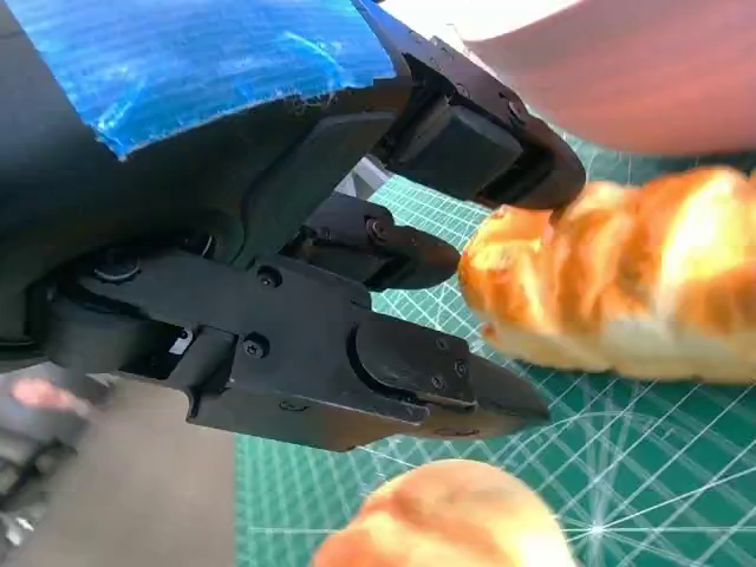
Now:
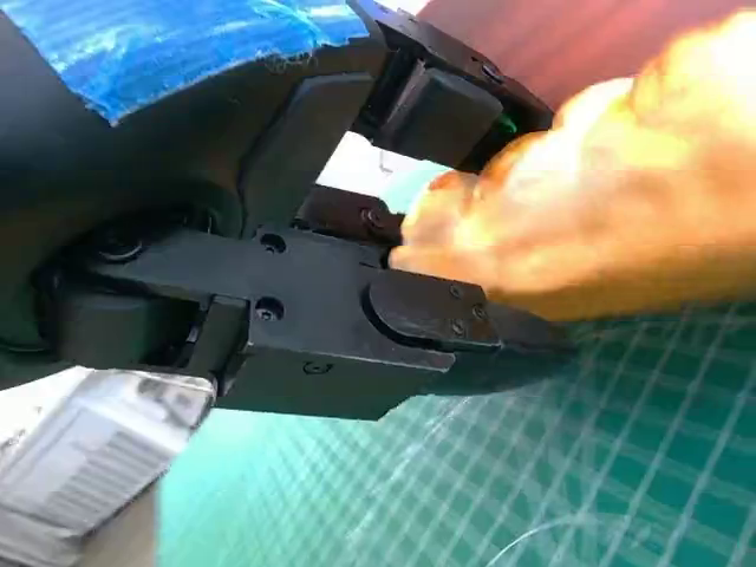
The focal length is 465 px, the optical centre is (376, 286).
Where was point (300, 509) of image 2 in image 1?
hidden
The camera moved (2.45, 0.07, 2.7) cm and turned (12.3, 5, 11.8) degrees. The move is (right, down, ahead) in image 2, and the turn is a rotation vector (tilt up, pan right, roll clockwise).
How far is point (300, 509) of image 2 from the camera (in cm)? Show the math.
In image 1: hidden, so can't triangulate
Depth by eye: about 19.0 cm
